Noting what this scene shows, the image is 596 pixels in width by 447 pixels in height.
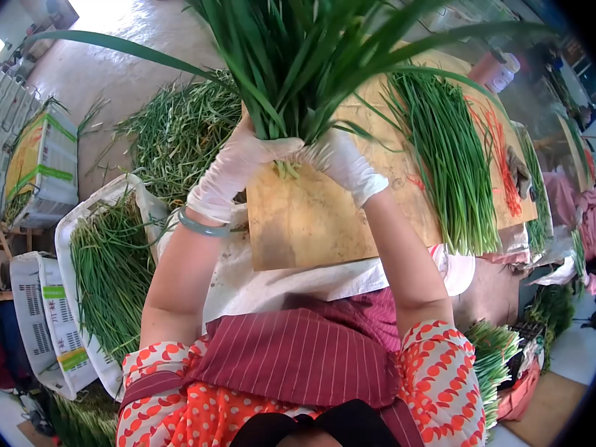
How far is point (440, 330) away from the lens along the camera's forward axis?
201 millimetres

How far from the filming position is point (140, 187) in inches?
19.74

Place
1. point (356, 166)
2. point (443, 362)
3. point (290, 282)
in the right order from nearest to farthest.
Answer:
1. point (443, 362)
2. point (356, 166)
3. point (290, 282)

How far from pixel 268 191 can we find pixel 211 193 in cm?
15.8

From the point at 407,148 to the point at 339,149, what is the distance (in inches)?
10.34

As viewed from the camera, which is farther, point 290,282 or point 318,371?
point 290,282

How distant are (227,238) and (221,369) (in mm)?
300

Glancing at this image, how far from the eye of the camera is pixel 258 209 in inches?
15.06

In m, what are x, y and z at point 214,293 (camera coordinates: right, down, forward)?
(-0.153, 0.130, 0.389)

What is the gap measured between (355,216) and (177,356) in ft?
1.119

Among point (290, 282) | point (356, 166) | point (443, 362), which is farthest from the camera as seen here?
point (290, 282)

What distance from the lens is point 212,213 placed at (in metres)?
0.244

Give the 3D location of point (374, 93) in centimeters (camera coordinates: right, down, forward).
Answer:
(18.1, -29.3, 43.9)

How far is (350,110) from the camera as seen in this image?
0.428 meters

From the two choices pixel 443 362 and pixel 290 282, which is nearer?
pixel 443 362

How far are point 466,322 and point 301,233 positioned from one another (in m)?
1.053

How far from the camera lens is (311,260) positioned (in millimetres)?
376

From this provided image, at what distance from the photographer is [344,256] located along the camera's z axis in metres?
0.383

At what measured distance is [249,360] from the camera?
191mm

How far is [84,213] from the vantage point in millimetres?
493

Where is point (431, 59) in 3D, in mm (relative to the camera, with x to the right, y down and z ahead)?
(439, -513, 493)

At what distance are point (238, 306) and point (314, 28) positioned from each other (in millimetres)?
428
